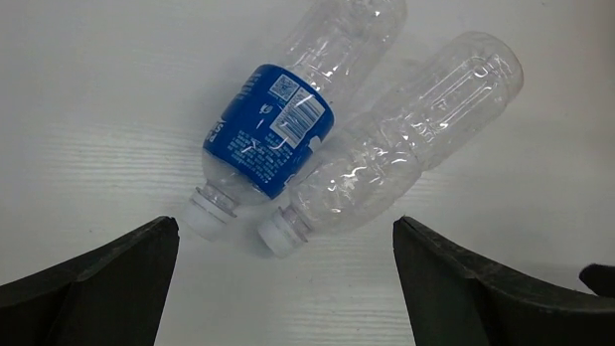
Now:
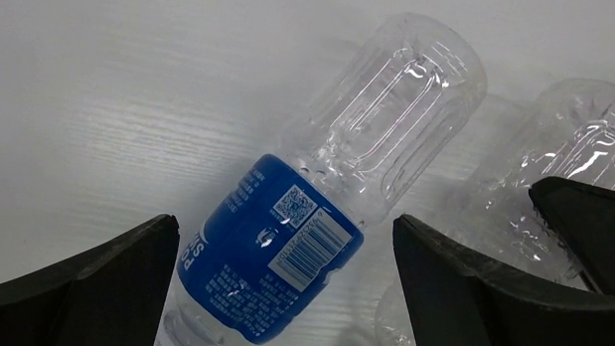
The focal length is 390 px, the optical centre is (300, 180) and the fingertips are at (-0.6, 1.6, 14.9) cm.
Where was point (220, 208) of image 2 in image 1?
[231, 101]
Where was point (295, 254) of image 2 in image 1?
[287, 119]
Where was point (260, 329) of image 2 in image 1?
[268, 177]
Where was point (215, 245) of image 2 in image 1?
[231, 121]
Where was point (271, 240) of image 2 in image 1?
[270, 110]
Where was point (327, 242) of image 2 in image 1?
[309, 111]
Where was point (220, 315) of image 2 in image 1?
[239, 166]
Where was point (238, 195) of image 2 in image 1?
[244, 90]
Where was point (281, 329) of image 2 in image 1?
[282, 180]
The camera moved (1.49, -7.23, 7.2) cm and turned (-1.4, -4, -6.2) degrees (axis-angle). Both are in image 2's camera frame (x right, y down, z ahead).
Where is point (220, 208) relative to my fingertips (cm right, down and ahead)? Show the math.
Same point in image 1: (231, 101)
Lens distortion: small
With the camera's turn undone = (231, 101) rotated by (1.4, 4, 6.2) degrees = (268, 86)
Parallax in y = 86 - 208 = -122 px
Pixels from centre = 86 - 180 = -94 px
Depth = (focal length * move down - pixels from centre * move ahead) / parallax = (390 * (-7.23) - (-94) * 7.2) / (-122) = (-2819.7 - (-676.8)) / (-122) = -2142.9 / (-122) = 17.6 cm
Right of the camera = (x - centre x) * depth / focal length = (220 - 300) * 17.6 / 390 = -3.6 cm
Down from the camera = (y - centre y) * depth / focal length = (208 - 180) * 17.6 / 390 = 1.3 cm
From the fingertips = (right, down, depth) - fingertips = (-3.6, 1.3, 17.6) - (-0.6, 1.6, 14.9) = (-3.0, -0.3, 2.7) cm
Between the fingers? no
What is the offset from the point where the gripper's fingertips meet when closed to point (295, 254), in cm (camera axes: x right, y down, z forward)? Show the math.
Same point in image 1: (287, 119)
Lens distortion: small
With the camera's turn undone = (287, 119) rotated by (1.4, 4, 6.2) degrees = (321, 110)
Parallax in y = 110 - 254 = -144 px
Pixels from centre = 110 - 180 = -70 px
Depth = (focal length * move down - pixels from centre * move ahead) / parallax = (390 * (-7.23) - (-70) * 7.2) / (-144) = (-2819.7 - (-504)) / (-144) = -2315.7 / (-144) = 16.1 cm
Right of the camera = (x - centre x) * depth / focal length = (295 - 300) * 16.1 / 390 = -0.2 cm
Down from the camera = (y - centre y) * depth / focal length = (254 - 180) * 16.1 / 390 = 3.1 cm
From the fingertips = (right, down, depth) - fingertips = (-0.2, 3.1, 16.1) - (-0.6, 1.6, 14.9) = (0.4, 1.5, 1.2) cm
Between the fingers? maybe
